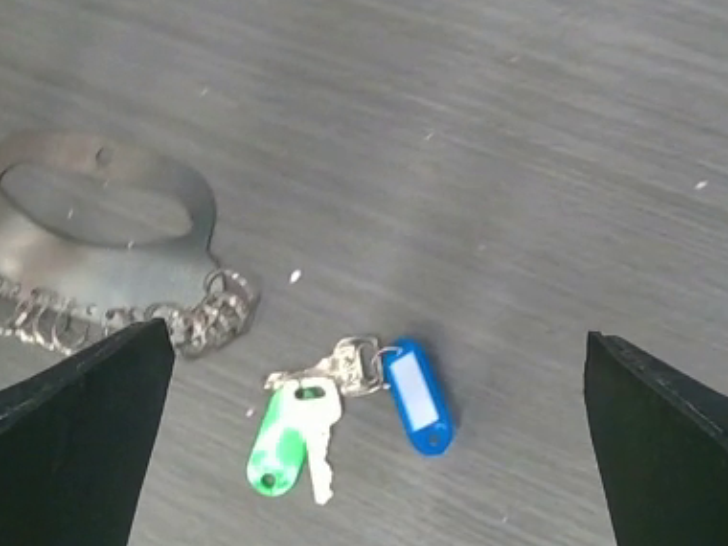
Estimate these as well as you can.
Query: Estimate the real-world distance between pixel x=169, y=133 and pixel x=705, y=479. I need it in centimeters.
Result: As the crow flies, pixel x=169, y=133 to pixel x=705, y=479 is 29.6 centimeters.
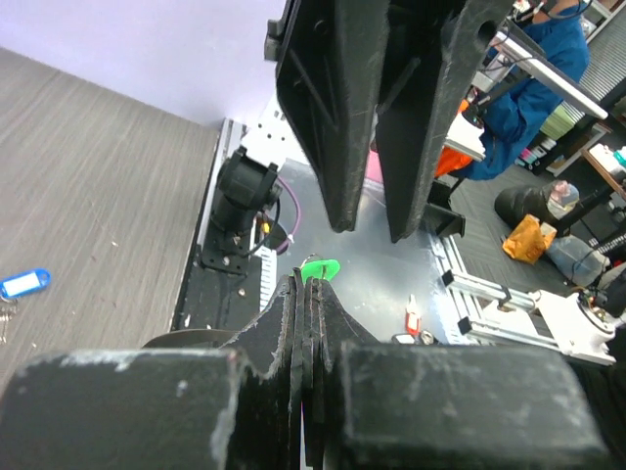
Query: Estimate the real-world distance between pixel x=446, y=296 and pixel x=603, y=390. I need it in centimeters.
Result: As the crow flies, pixel x=446, y=296 to pixel x=603, y=390 is 41.6 centimeters.
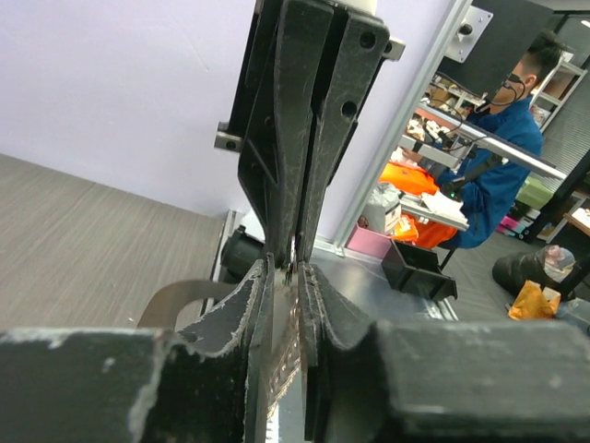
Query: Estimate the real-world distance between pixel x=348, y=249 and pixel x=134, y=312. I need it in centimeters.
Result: As the crow flies, pixel x=348, y=249 to pixel x=134, y=312 is 56.7 centimeters.
